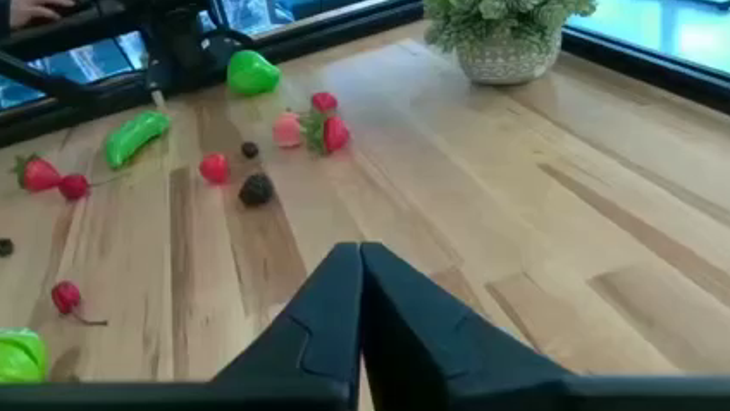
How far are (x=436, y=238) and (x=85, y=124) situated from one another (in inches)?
20.77

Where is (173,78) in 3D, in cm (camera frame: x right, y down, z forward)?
(-24.7, -16.4, 68.7)

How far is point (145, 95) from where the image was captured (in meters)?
0.701

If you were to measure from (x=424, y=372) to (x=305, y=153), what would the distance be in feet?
1.427

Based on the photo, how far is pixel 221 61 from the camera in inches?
27.49

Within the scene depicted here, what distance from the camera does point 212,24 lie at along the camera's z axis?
73.3cm

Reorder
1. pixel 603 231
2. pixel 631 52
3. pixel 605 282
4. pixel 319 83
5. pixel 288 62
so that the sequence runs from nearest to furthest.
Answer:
pixel 605 282
pixel 603 231
pixel 631 52
pixel 319 83
pixel 288 62

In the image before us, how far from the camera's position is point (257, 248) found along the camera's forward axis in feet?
1.287

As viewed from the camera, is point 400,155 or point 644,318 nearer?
point 644,318

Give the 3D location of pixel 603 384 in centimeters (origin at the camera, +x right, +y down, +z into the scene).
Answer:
(1.6, 1.2, 4.0)

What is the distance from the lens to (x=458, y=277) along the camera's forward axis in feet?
1.082

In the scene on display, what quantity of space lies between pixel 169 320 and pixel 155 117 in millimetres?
313

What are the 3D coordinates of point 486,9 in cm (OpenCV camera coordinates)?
(9.5, -15.6, 44.5)

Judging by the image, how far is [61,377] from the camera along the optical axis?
12.29 inches

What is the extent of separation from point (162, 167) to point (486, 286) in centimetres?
34.0

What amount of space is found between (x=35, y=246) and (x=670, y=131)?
0.501 metres

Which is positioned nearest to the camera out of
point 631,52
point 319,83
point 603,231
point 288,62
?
point 603,231

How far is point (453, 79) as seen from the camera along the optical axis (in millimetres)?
572

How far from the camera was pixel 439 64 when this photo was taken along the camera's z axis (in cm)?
61.6

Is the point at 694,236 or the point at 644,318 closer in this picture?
the point at 644,318

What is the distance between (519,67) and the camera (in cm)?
50.9

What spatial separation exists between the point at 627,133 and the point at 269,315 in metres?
0.292

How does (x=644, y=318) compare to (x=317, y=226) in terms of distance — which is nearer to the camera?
(x=644, y=318)
